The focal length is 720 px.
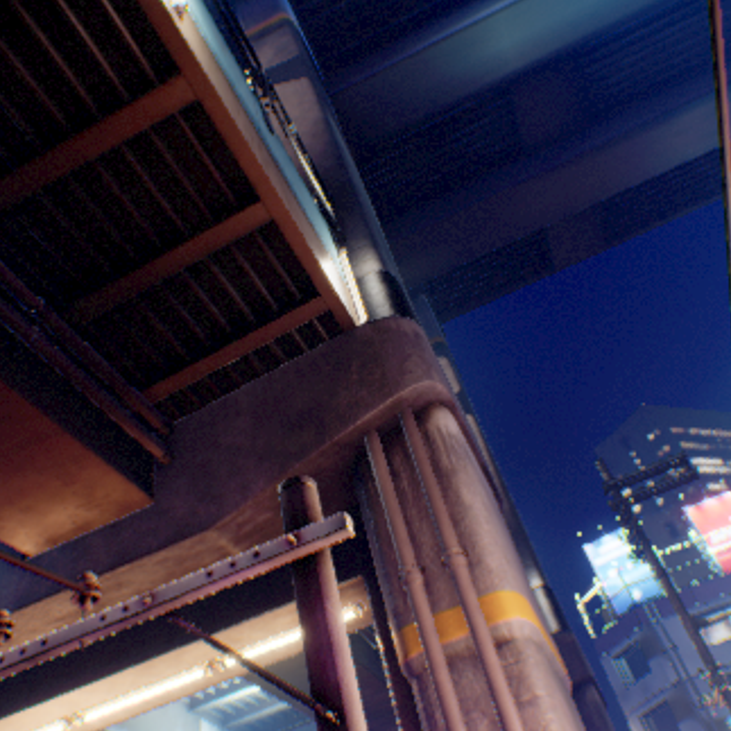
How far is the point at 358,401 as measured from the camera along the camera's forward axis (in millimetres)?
9650

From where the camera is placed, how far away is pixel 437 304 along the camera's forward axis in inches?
1341

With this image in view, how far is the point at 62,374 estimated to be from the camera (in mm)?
8703

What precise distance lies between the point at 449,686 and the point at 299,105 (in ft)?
42.4

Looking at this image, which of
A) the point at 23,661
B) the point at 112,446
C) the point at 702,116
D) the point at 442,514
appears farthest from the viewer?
the point at 702,116

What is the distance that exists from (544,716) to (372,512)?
10.0ft

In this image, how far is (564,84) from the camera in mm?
26729

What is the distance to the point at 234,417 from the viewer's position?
1034 centimetres

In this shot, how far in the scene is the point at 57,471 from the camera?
918 cm

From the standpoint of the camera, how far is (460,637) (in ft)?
25.8

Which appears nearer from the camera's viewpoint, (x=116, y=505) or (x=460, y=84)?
(x=116, y=505)

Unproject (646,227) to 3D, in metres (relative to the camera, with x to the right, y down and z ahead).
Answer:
(12.65, -6.24, 33.02)

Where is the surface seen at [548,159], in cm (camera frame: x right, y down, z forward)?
(705, -795, 2810)

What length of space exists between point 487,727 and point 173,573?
471 centimetres

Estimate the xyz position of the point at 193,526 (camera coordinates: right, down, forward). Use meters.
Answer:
(-2.26, 2.10, 9.43)

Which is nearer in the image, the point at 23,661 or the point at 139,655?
the point at 23,661

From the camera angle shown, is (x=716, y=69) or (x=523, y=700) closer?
(x=716, y=69)

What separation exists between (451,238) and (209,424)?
20357 millimetres

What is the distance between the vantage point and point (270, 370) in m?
11.2

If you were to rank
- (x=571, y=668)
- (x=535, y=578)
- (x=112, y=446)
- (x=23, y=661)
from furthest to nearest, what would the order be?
(x=535, y=578)
(x=571, y=668)
(x=112, y=446)
(x=23, y=661)

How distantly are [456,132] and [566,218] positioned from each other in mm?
7005

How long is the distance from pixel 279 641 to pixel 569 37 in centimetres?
2172

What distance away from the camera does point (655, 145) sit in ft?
92.1
